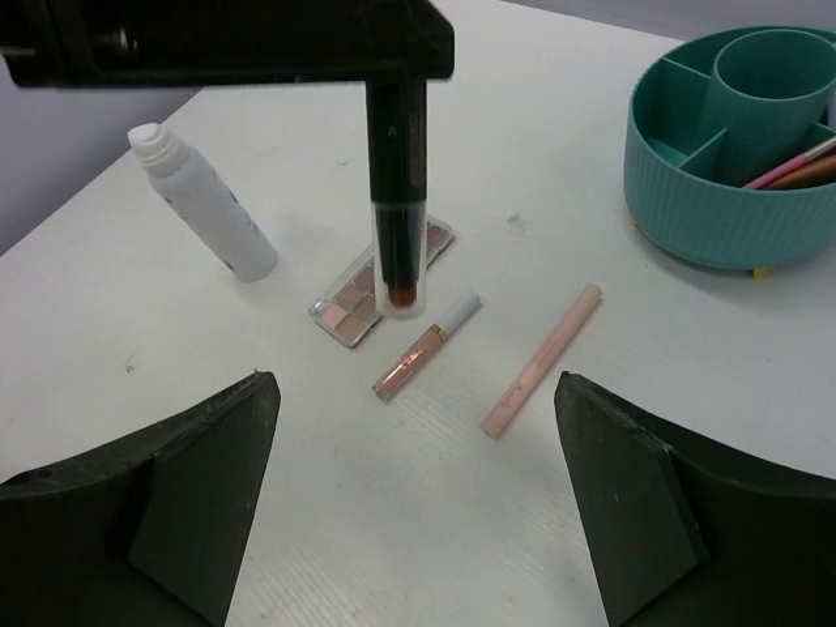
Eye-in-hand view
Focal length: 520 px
[request] Seen from in front of a backlit sign showing this photo, does the white bottle at (180, 175) appear to the right or left of the pale pink stick at (500, 417)?
[reply] Left
[request] If the pale pink stick at (500, 417) started tipping sideways toward the white bottle at (180, 175), which side of the pale pink stick at (500, 417), left or right as the camera sees it, would need a brace?
[reply] Left
